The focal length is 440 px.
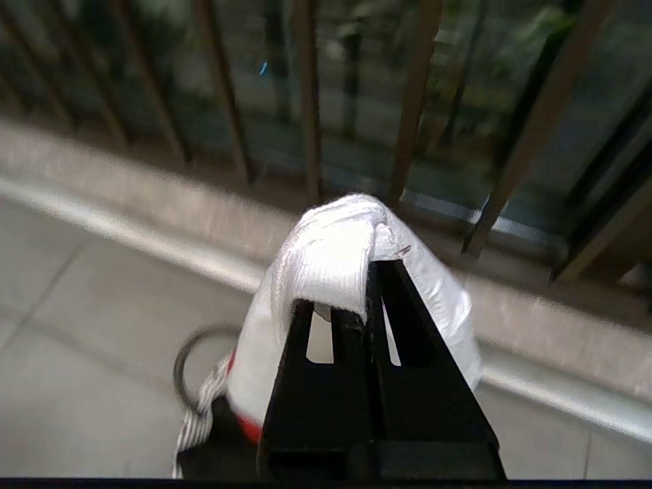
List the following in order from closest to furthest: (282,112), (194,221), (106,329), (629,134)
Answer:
(629,134) → (282,112) → (194,221) → (106,329)

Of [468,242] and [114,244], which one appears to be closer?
[468,242]

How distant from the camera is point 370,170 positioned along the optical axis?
25.18 inches

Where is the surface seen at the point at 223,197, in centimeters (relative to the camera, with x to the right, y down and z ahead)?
(-18.6, -8.5, 80.1)

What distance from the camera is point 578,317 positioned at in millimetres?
662

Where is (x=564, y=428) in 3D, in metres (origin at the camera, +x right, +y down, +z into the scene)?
(0.447, 0.347, 0.841)

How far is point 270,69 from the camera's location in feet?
1.762

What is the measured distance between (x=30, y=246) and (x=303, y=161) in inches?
32.91

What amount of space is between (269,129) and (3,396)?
2.694 ft

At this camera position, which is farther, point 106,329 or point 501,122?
point 106,329

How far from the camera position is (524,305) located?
0.675 meters

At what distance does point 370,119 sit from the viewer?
549 mm

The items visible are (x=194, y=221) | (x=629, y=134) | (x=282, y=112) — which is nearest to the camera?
(x=629, y=134)

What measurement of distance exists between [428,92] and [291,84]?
17.0cm

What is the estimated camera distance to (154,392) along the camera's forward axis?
2.965 feet

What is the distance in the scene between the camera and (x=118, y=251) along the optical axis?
1.078 m

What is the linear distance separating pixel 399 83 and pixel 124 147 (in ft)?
1.828

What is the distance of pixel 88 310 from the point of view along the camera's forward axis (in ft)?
3.296

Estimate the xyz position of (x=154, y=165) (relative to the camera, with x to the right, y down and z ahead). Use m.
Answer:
(-0.319, -0.147, 0.812)

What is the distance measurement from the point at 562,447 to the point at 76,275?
110.8 cm

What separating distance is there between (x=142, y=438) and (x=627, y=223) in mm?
885

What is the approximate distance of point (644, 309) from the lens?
2.008ft

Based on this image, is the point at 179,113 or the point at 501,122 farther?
the point at 179,113
